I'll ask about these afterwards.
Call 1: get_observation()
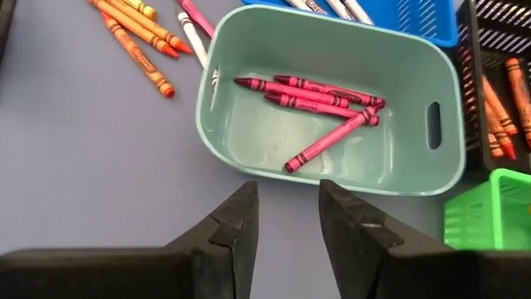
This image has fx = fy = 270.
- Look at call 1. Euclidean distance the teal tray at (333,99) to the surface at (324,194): 136 mm
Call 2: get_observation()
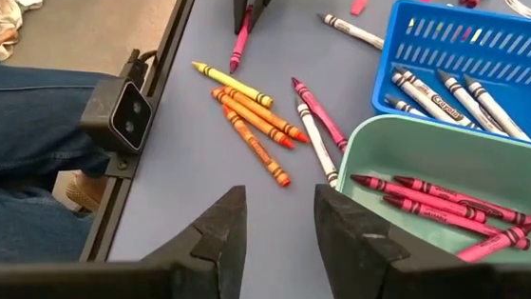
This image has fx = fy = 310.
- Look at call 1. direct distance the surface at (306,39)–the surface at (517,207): 190 mm
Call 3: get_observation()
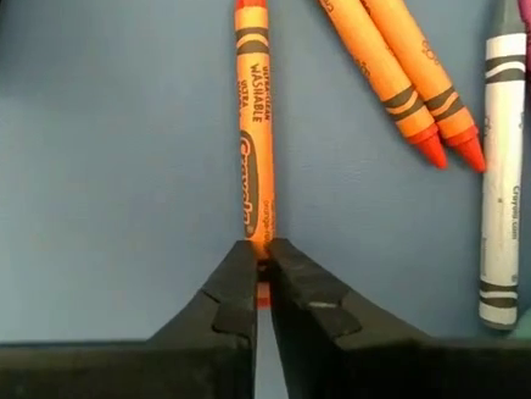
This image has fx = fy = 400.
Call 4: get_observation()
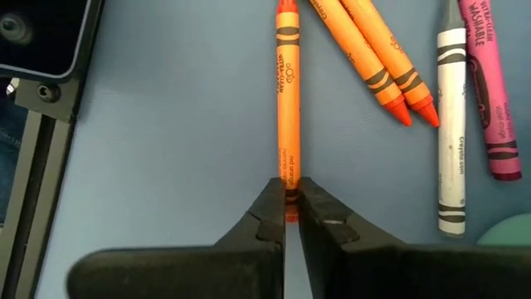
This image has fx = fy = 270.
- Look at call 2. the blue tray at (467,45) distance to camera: 259 mm
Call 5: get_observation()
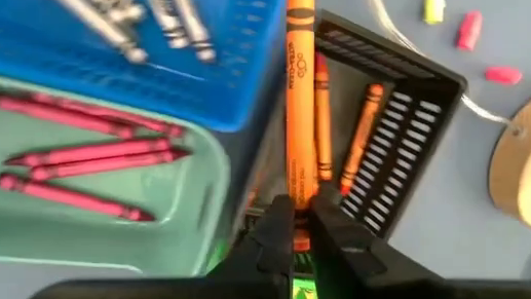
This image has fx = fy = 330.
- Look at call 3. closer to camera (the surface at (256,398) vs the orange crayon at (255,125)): the orange crayon at (255,125)
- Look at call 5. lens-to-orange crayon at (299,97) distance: 98 mm
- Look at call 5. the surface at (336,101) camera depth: 240 mm
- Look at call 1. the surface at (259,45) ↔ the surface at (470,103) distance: 148 mm
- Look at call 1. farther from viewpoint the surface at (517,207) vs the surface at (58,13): the surface at (58,13)
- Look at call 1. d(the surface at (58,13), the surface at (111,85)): 80 mm
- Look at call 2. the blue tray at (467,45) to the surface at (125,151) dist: 292 mm
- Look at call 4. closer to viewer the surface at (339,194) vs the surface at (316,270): the surface at (316,270)
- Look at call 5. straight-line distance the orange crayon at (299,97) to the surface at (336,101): 149 mm
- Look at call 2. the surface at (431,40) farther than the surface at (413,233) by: 43 mm
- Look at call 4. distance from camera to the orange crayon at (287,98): 99 mm
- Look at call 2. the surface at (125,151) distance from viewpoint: 245 mm
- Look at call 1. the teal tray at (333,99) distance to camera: 219 mm
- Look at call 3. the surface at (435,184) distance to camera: 119 mm
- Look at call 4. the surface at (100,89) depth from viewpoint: 116 mm
